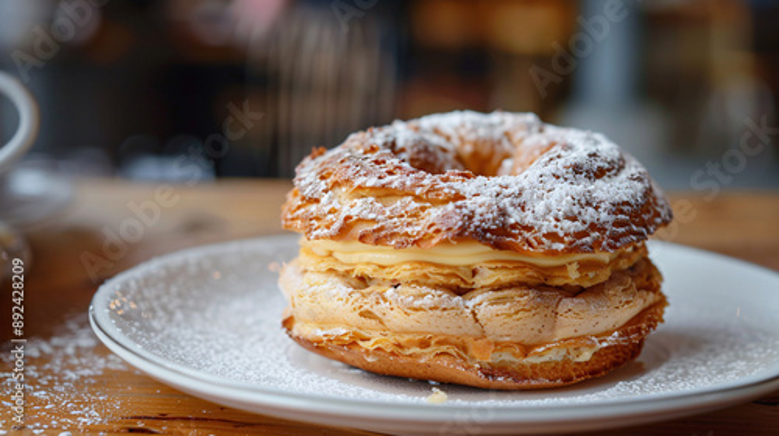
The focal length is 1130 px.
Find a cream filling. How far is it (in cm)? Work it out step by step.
Pixel: (441, 253)
Endpoints: (301, 243), (613, 259)
Size in the image = √((613 - 301)² + (259 - 243)²) = 312 px
Actual size ≈ 8.1 cm
Distance from the camera = focal length · actual size / size in the image = 1130 · 8.1 / 312 = 29.3 cm
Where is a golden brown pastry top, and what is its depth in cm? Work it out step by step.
Pixel: (475, 187)
Endpoints: (295, 184), (662, 193)
Size in the image = √((662 - 295)² + (193 - 184)²) = 367 px
Actual size ≈ 9.7 cm
Distance from the camera = focal length · actual size / size in the image = 1130 · 9.7 / 367 = 29.9 cm
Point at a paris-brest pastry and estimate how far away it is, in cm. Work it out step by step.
Pixel: (474, 253)
Endpoints: (303, 246), (648, 259)
Size in the image = √((648 - 303)² + (259 - 246)²) = 345 px
Actual size ≈ 9.0 cm
Distance from the camera = focal length · actual size / size in the image = 1130 · 9.0 / 345 = 29.5 cm
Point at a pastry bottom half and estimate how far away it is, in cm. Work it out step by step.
Pixel: (474, 327)
Endpoints: (284, 321), (652, 330)
Size in the image = √((652 - 284)² + (330 - 321)²) = 368 px
Actual size ≈ 9.5 cm
Distance from the camera = focal length · actual size / size in the image = 1130 · 9.5 / 368 = 29.2 cm
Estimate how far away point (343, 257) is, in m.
0.305
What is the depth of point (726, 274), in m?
0.380
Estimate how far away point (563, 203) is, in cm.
28.7
